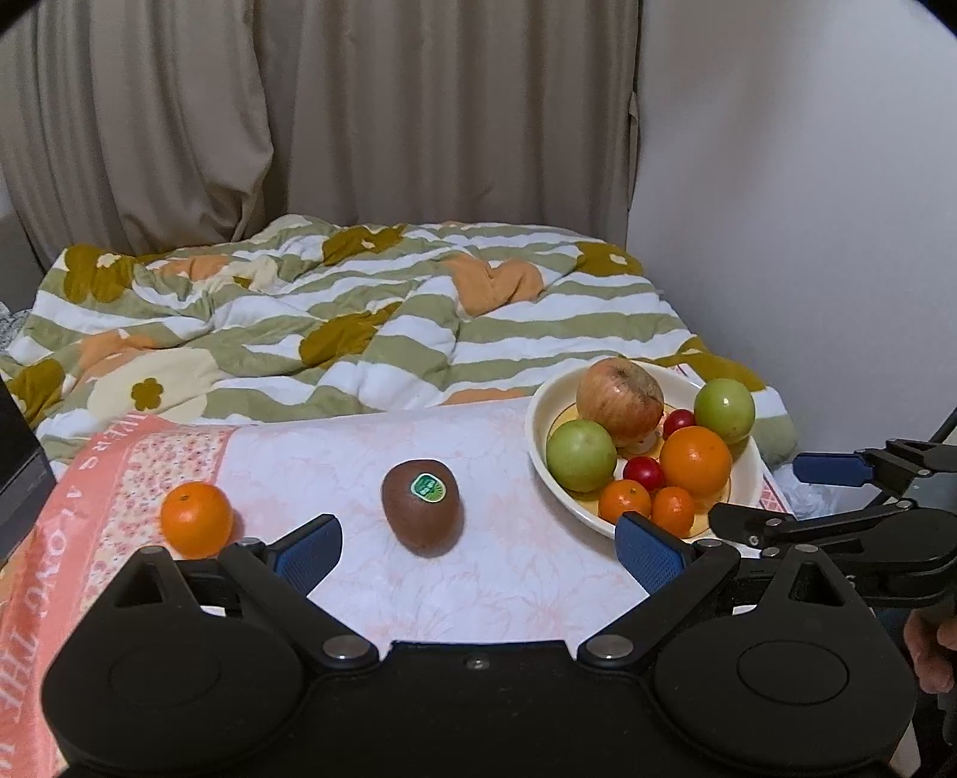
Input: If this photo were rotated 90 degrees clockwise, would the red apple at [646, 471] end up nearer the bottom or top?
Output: bottom
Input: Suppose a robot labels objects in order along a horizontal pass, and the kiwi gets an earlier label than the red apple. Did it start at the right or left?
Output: left
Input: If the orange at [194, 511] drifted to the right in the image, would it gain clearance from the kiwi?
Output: no
